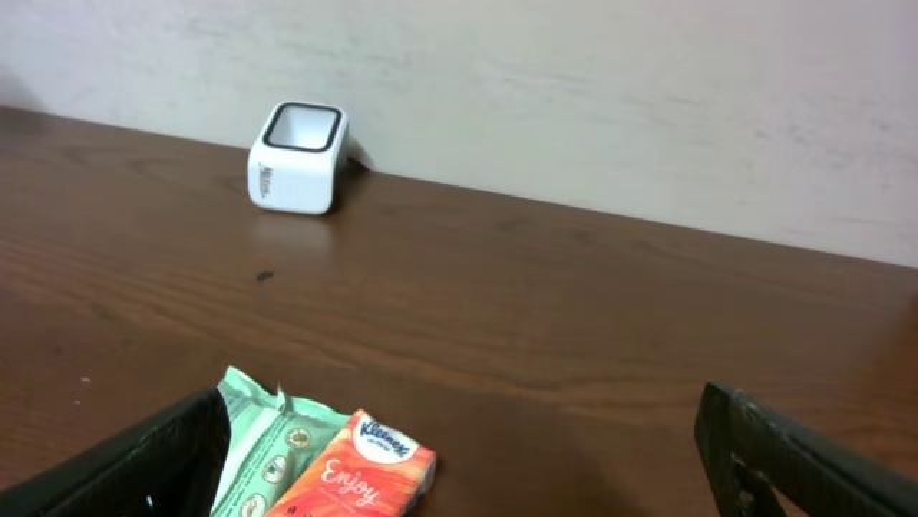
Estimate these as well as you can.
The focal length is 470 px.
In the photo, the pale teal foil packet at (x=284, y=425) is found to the left of the gripper.
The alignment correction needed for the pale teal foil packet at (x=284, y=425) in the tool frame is 8.8 cm to the left and 10.7 cm down.
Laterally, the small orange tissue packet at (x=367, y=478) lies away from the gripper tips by 4.1 cm to the left.
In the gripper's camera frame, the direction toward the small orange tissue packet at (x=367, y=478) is down.
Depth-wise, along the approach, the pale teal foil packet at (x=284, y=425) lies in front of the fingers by 10.8 cm.
